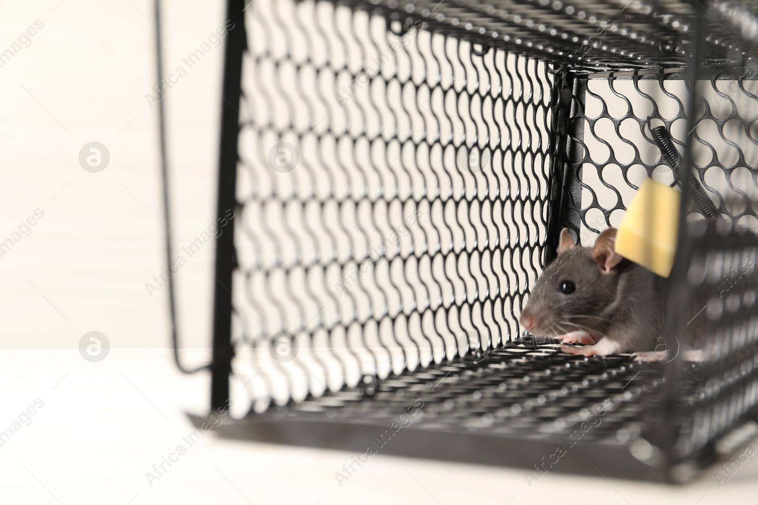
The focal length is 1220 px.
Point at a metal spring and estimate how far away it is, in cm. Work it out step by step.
Pixel: (677, 170)
Edge pixels: (654, 128), (713, 217)
Span in pixels = √((713 − 654)² + (217 − 128)²) = 107 px
Real span ≈ 4.2 cm
Depth = focal length × real span / span in pixels = 1220 × 4.2 / 107 = 47.9 cm
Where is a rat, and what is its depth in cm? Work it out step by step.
Pixel: (598, 300)
Edge pixels: (537, 281), (665, 323)
Span in pixels = √((665 − 537)² + (323 − 281)²) = 135 px
Real span ≈ 5.2 cm
Depth = focal length × real span / span in pixels = 1220 × 5.2 / 135 = 47.0 cm
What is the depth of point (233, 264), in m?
0.350
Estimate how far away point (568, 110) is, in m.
0.502
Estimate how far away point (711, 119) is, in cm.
45.2
